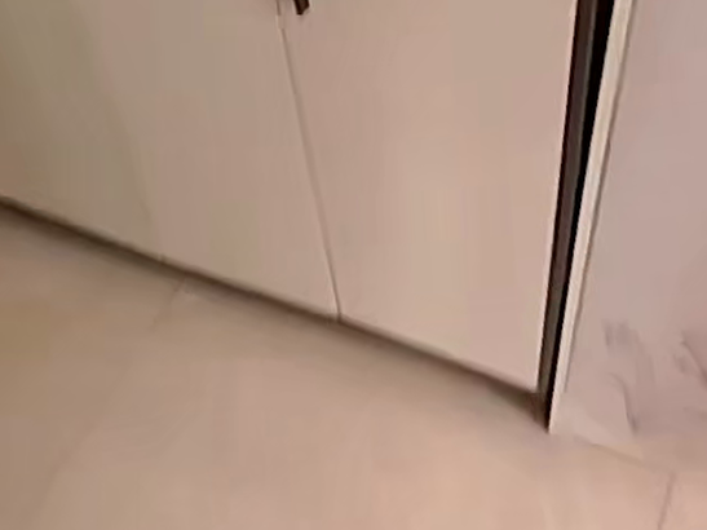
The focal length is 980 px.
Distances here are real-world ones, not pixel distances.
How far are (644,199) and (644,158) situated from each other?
0.151 feet

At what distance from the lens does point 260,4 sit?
3.710 ft

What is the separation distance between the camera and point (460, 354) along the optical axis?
1424 millimetres

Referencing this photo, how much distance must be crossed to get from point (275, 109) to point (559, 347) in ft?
1.572

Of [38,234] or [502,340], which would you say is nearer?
[502,340]

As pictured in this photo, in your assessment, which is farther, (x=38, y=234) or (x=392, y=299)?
(x=38, y=234)

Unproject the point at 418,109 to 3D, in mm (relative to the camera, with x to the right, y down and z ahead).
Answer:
(82, -199, 1231)

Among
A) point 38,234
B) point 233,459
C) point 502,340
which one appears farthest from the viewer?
point 38,234

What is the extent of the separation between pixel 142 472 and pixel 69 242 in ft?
1.721

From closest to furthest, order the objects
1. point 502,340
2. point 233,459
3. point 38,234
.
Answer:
1. point 502,340
2. point 233,459
3. point 38,234

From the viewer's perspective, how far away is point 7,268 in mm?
1865

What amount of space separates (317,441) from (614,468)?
1.477 feet

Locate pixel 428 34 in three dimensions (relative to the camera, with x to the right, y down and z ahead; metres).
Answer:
(0.089, -0.276, 1.148)

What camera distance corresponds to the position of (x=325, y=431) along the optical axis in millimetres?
1572

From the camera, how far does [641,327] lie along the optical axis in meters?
1.146

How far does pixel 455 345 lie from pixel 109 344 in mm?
664

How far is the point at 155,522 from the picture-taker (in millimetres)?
1519

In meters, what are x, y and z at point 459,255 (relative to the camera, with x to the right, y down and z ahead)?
(0.144, -0.016, 1.341)

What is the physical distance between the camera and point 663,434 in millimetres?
1377

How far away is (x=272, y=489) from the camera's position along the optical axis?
1540mm

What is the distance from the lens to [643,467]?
1386 mm

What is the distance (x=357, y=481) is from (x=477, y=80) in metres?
0.663
